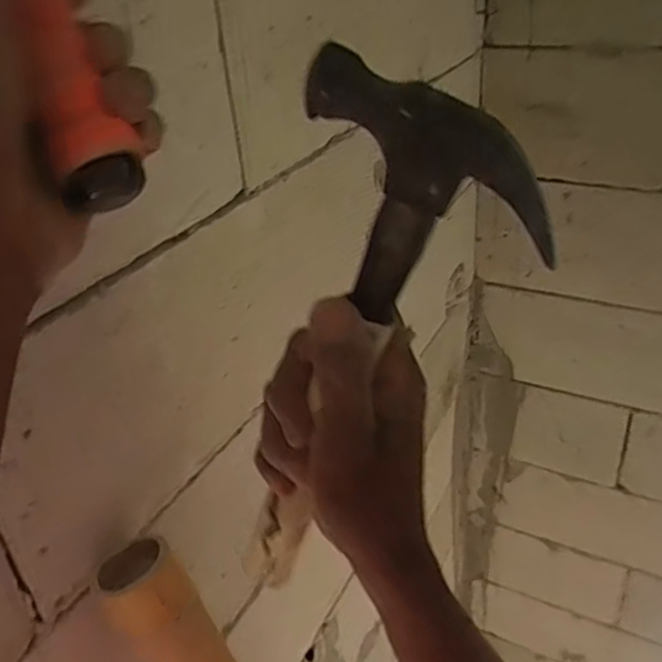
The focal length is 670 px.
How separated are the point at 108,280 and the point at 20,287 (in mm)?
226

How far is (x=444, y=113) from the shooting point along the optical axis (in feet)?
0.77

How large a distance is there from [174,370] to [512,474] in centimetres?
112.7

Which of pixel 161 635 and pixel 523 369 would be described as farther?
pixel 523 369

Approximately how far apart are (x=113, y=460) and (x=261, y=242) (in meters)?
0.23

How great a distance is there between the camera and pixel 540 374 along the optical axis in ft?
4.47

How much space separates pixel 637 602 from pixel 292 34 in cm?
141.9

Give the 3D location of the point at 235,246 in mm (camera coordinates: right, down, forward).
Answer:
(-80, -71, 562)

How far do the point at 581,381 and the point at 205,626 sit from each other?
3.303 feet

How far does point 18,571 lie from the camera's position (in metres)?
0.42

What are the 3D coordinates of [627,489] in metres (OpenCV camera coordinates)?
(0.588, 0.315, 1.332)

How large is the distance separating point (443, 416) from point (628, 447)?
13.91 inches

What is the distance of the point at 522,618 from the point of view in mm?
1649

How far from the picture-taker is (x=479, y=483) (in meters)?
1.52

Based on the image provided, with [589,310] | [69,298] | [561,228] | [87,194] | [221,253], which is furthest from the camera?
[561,228]

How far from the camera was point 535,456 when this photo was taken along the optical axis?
1412 mm

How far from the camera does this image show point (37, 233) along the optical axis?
0.22 m

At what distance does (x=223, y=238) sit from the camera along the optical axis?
1.795 feet

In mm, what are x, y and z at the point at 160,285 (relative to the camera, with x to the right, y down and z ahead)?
(-123, -33, 483)

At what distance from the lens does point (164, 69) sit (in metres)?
0.45

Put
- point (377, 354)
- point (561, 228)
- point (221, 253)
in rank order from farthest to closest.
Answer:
point (561, 228)
point (221, 253)
point (377, 354)

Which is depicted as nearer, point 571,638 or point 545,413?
point 545,413
